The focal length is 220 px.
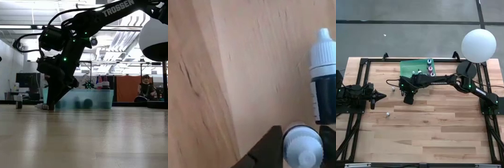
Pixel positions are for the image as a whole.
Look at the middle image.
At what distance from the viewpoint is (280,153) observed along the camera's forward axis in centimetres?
7.8

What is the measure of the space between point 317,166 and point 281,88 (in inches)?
2.07

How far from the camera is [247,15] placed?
0.429 ft

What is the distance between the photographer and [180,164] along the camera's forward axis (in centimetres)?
13.1

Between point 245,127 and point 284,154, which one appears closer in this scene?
point 284,154

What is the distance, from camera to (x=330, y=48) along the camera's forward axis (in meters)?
0.104

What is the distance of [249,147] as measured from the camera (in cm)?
12.4

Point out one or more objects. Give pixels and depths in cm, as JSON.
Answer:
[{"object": "dark bottle", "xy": [331, 90], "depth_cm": 10.0}]

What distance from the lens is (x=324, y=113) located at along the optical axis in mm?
101

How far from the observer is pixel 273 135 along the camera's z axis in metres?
0.091

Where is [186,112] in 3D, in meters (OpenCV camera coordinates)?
(-0.037, 0.016, 0.133)

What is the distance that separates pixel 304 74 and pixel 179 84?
0.073m

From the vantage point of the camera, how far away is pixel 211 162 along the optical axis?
12.8 cm

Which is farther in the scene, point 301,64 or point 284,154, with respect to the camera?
point 301,64

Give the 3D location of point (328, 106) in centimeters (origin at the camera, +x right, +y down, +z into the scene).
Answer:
(3.6, 1.0, 10.0)

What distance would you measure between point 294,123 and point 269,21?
6.0 centimetres
